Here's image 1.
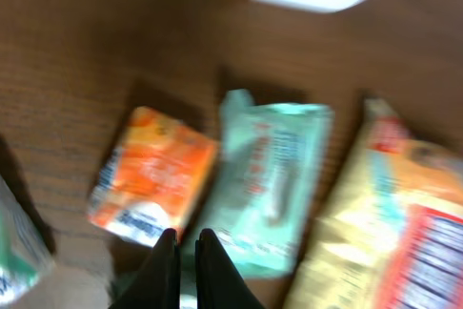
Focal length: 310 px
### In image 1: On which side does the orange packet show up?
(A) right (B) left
B

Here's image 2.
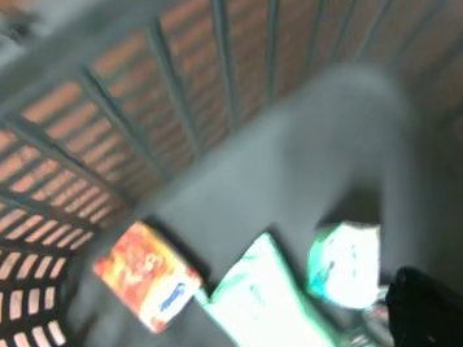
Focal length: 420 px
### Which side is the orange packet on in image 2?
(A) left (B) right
A

